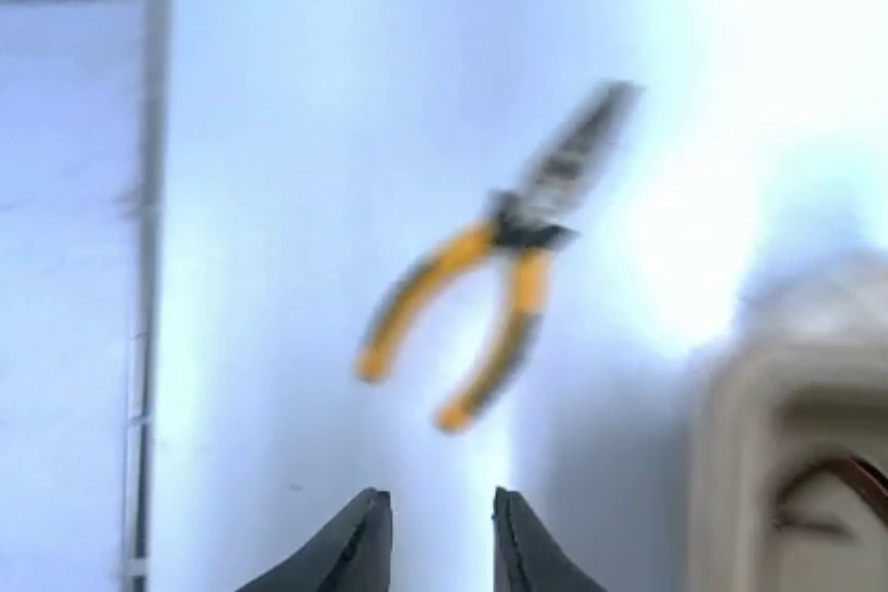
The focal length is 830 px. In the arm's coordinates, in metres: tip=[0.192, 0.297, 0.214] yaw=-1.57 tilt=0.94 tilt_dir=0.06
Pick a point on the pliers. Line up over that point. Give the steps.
Pliers: pixel (523, 229)
Going straight down, the gripper lands at: (500, 481)
Error right in the picture: about 0.010 m
Error up in the picture: about 0.106 m
Picture right, in the arm's axes = (cos(yaw), sin(yaw)) = (cos(-1.57), sin(-1.57)) = (0.001, -1.000)
Picture up, in the arm's axes = (-sin(yaw), cos(yaw)) = (1.000, 0.001)
Move = error right * picture right + error up * picture up = 0.010 * (0.001, -1.000) + 0.106 * (1.000, 0.001) = (0.106, -0.010) m
Target = tip + move = (0.192, 0.297) + (0.106, -0.010) = (0.298, 0.287) m
Length of the move = sqrt(0.106^2 + (-0.010)^2) = 0.106 m
Already lined up (within 0.02 m)? 0.106 >= 0.02, so no
